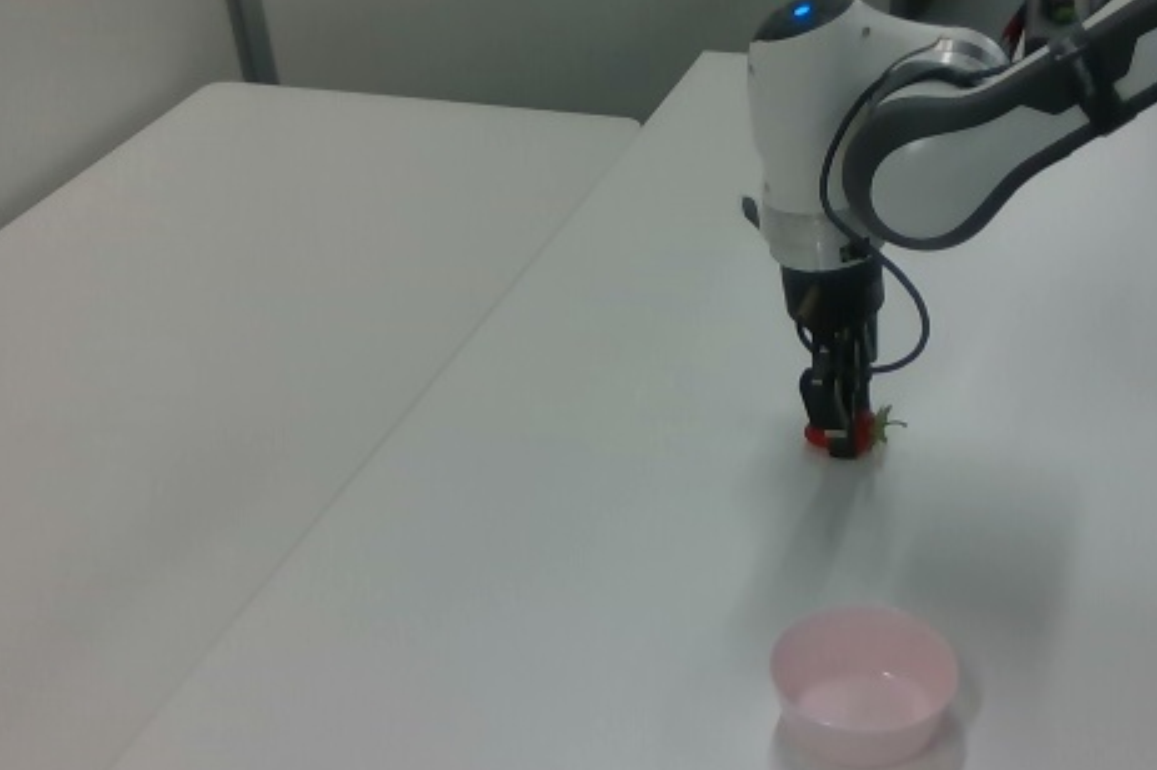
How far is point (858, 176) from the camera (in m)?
0.961
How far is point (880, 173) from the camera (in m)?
0.943
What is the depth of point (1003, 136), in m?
0.918
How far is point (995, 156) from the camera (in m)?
0.925
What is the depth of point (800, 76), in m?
1.007
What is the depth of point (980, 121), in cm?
91.8
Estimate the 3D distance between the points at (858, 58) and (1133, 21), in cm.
19.1
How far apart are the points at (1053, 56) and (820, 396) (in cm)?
32.1
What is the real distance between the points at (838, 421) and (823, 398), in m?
0.026
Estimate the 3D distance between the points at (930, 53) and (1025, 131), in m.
0.114
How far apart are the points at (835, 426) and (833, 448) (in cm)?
4.1
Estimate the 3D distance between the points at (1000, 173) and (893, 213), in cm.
6.9
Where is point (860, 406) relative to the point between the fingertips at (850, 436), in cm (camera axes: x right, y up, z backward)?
1.0, 2.5, -1.0
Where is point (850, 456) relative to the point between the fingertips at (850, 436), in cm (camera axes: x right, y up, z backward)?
-0.4, -1.6, 2.6
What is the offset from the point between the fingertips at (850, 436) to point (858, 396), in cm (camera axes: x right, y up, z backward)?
0.7, 3.2, -0.4
